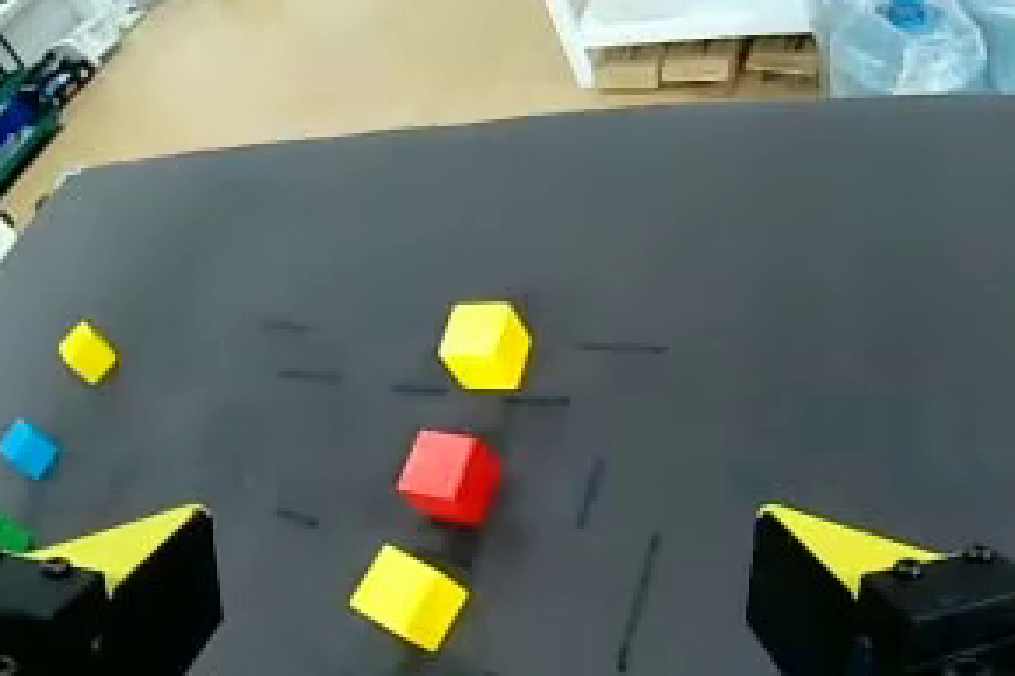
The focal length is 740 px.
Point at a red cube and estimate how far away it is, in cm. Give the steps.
Pixel: (453, 474)
Edge pixels: (406, 458), (490, 492)
Size in the image = √((490 - 406)² + (492 - 458)²) = 91 px
Real size ≈ 3.9 cm
Depth = focal length × real size / size in the image = 740 × 3.9 / 91 = 31.7 cm
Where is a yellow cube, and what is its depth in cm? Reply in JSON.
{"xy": [404, 597], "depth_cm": 26.6}
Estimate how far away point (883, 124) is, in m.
0.38
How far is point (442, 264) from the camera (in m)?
0.43
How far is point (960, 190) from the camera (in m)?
0.33
